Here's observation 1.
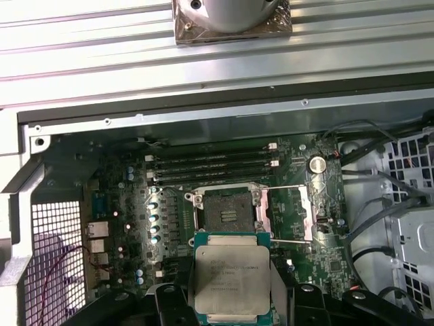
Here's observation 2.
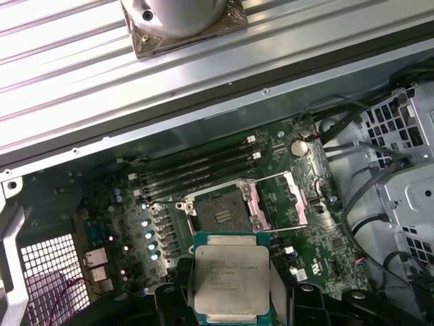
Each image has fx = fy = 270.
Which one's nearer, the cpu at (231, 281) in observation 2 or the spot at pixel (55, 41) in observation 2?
The cpu at (231, 281) in observation 2
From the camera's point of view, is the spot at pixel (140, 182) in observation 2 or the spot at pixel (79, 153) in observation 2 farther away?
The spot at pixel (140, 182) in observation 2
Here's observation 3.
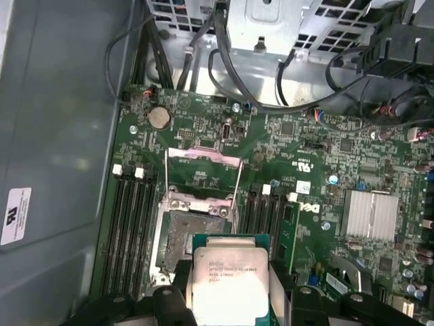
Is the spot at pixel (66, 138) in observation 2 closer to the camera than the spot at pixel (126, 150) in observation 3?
Yes
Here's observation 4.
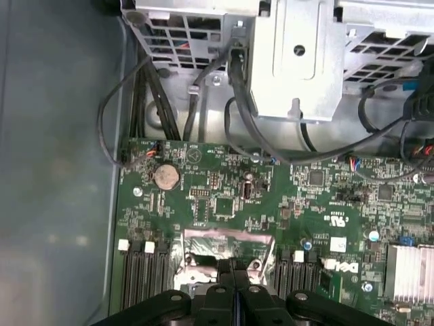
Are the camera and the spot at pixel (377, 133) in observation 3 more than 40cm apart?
No
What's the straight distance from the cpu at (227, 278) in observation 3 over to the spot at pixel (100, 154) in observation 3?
15.7cm
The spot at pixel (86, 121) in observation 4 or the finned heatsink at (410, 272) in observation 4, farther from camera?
The finned heatsink at (410, 272) in observation 4
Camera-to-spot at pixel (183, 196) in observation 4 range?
22.2cm
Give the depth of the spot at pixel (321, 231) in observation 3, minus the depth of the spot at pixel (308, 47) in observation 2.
-10.2cm
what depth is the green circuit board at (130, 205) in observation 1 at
33.0cm
